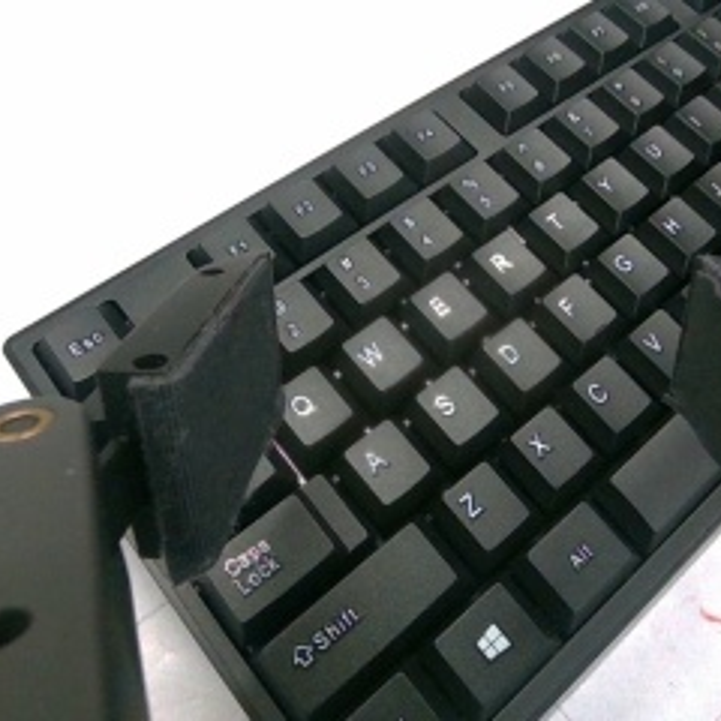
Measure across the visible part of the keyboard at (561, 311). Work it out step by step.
Actual size: about 13.1 cm
Opposite edges: (433, 92), (699, 545)
Size in pixels = sqrt((699 - 433)^2 + (545 - 92)^2) = 525 px
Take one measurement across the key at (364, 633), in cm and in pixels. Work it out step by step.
Actual size: about 1.6 cm
Opposite edges: (330, 593), (389, 662)
Size in pixels = sqrt((389 - 330)^2 + (662 - 593)^2) = 91 px
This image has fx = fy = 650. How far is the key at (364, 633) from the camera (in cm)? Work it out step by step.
Depth = focal length * actual size / size in pixels = 650 * 1.6 / 91 = 11.4 cm
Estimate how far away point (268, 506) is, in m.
0.13
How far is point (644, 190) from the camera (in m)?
0.17
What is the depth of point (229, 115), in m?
0.19
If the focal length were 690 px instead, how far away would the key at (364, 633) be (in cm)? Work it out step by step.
Depth = focal length * actual size / size in pixels = 690 * 1.6 / 91 = 12.1 cm
